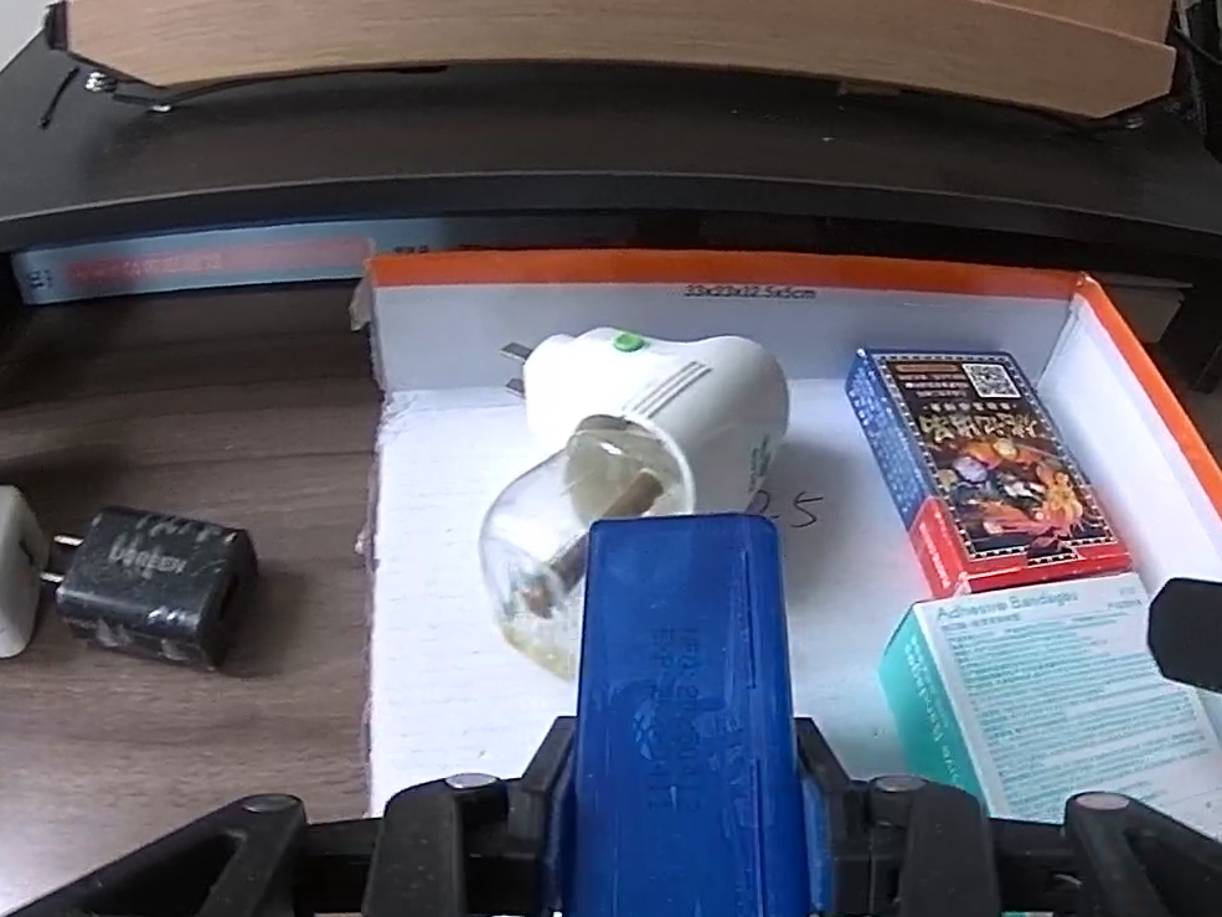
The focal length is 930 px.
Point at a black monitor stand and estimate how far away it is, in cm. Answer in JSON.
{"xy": [567, 204], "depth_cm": 23.5}
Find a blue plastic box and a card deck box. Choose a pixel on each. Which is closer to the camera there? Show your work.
Blue plastic box: pixel (682, 736), depth ~ 12.3 cm
Card deck box: pixel (985, 467), depth ~ 25.3 cm
Depths: 12.3 < 25.3
Closer: blue plastic box
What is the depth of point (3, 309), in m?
0.26
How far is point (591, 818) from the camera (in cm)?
11.6
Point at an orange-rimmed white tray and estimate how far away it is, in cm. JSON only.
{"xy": [1161, 451], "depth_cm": 24.7}
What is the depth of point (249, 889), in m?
0.08
